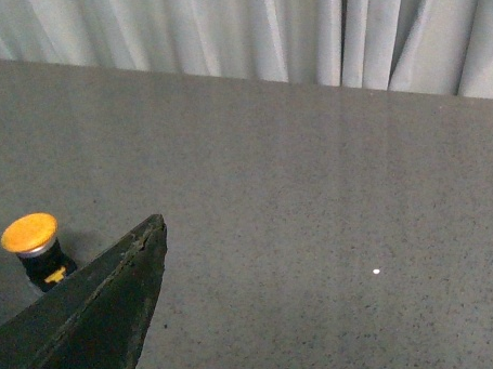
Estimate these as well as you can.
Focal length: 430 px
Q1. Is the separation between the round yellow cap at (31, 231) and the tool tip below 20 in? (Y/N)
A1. Y.

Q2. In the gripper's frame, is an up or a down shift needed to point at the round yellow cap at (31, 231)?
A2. Down.

